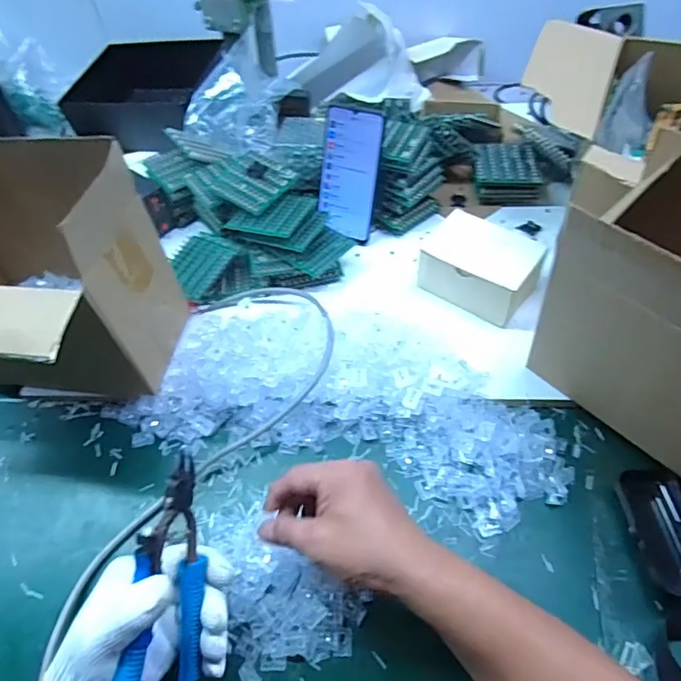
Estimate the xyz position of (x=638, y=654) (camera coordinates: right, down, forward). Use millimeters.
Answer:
(239, 252, 425)

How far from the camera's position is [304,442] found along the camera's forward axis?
0.548 metres

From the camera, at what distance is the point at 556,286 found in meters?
0.466

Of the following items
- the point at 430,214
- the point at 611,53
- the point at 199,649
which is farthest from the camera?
the point at 430,214

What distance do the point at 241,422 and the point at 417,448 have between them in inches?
7.29

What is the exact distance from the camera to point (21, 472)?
0.543 meters

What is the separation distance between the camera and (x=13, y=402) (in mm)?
594

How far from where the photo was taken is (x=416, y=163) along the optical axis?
67.3 cm

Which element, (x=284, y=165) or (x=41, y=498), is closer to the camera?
(x=41, y=498)

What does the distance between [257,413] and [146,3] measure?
2.539ft

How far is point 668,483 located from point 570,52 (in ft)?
1.579

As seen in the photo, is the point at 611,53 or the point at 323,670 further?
the point at 611,53

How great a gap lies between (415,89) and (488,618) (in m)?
0.803

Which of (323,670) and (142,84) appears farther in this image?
(142,84)

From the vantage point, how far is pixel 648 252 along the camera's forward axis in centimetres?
37.2

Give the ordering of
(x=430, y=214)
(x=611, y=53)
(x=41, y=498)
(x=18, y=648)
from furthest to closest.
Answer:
(x=430, y=214), (x=611, y=53), (x=41, y=498), (x=18, y=648)

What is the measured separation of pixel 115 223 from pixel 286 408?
0.240m

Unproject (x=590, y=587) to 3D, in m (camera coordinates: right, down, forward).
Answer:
(0.215, 0.213, 0.457)

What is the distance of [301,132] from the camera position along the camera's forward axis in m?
0.718

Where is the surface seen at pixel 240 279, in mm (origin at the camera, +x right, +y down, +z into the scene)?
(-126, -77, 666)

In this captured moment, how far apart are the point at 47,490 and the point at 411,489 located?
363mm

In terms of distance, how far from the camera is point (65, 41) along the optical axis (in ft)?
3.110

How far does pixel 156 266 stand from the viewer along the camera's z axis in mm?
554
